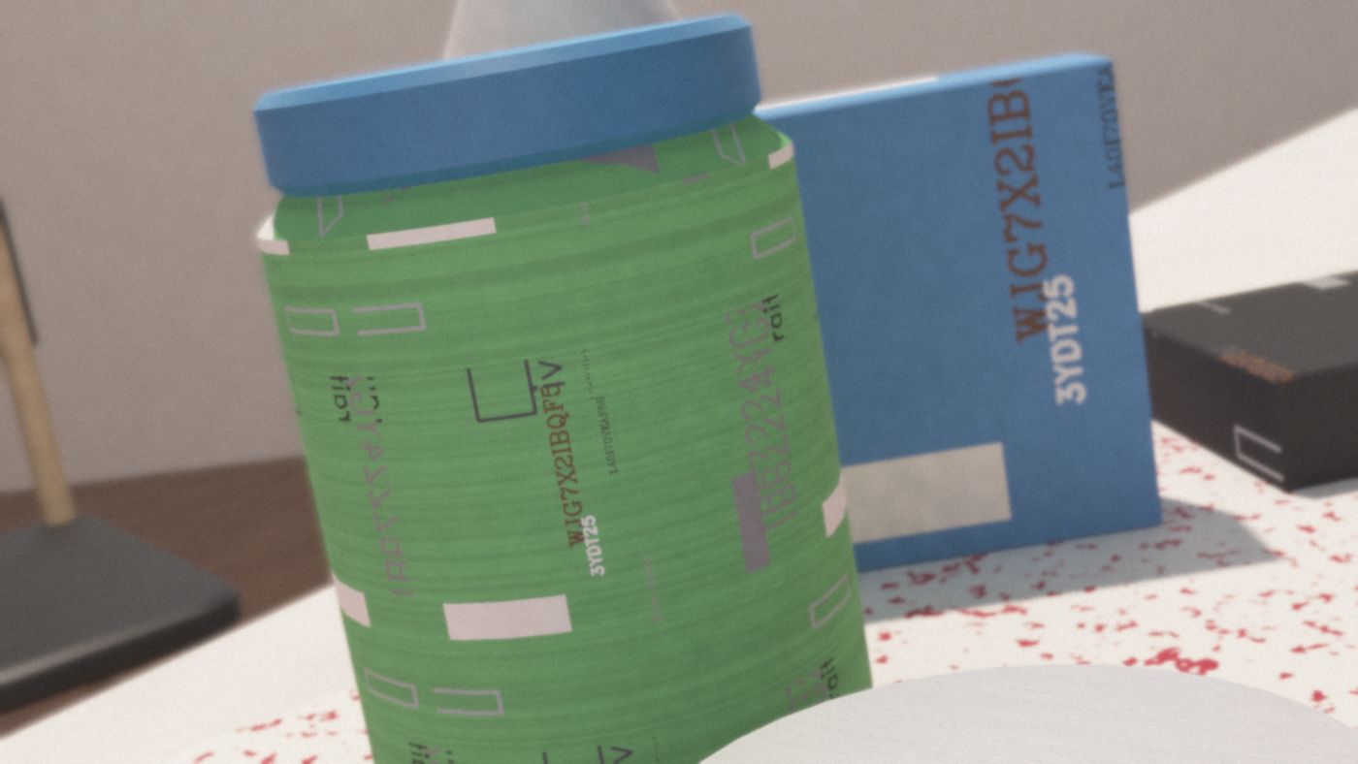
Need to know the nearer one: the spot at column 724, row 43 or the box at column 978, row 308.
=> the spot at column 724, row 43
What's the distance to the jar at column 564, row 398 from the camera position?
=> 227 mm
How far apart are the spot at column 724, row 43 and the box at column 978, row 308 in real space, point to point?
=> 112 mm
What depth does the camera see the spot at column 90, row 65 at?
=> 3625 mm
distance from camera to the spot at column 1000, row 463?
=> 339 mm
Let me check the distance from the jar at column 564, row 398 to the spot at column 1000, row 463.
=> 139 mm
